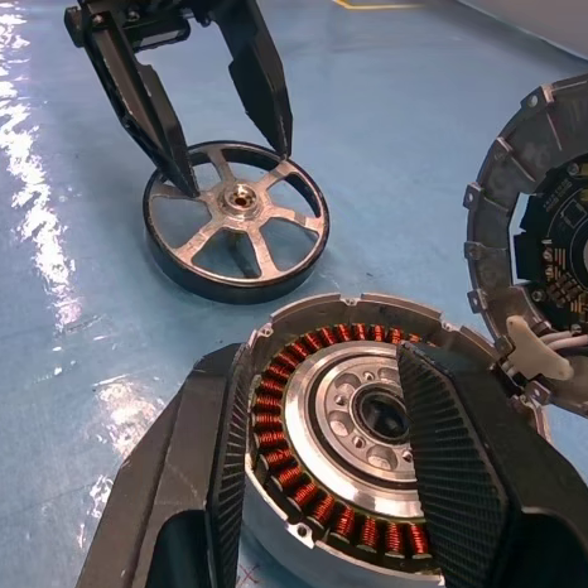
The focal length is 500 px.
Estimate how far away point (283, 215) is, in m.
0.231
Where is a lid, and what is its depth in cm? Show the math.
Pixel: (581, 321)
Endpoints: (570, 78), (570, 410)
Size in the image = 410 − 78 = 332 px
Real size ≈ 9.0 cm
Distance = focal length × real size / size in the image = 500 × 9.0 / 332 = 13.6 cm
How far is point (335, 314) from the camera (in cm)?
18.0
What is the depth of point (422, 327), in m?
0.181
